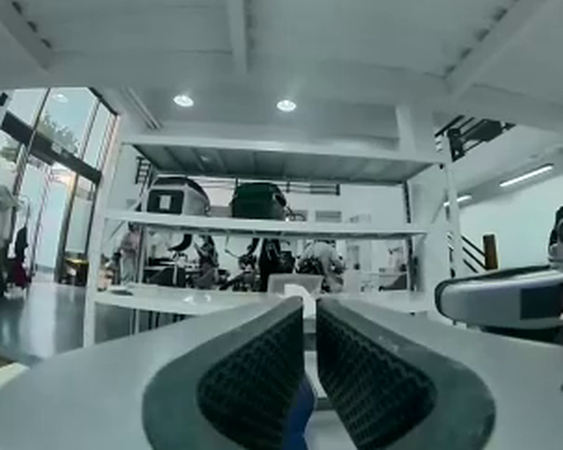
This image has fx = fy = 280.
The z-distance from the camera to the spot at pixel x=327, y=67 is 2.2 meters.
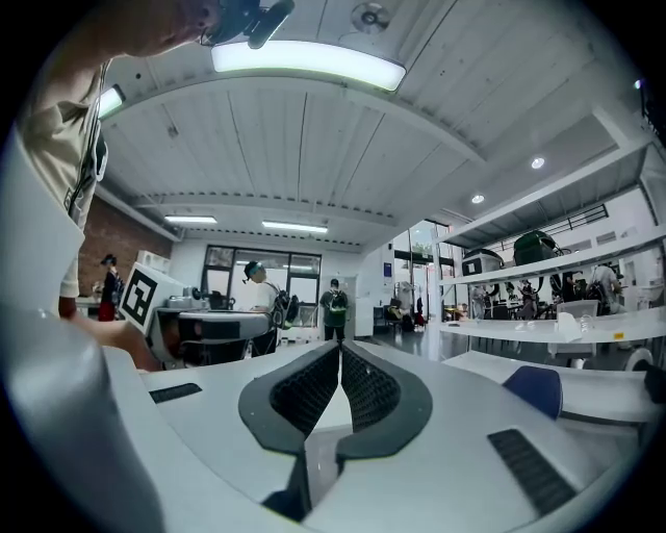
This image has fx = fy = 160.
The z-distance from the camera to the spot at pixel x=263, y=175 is 2.1 meters.
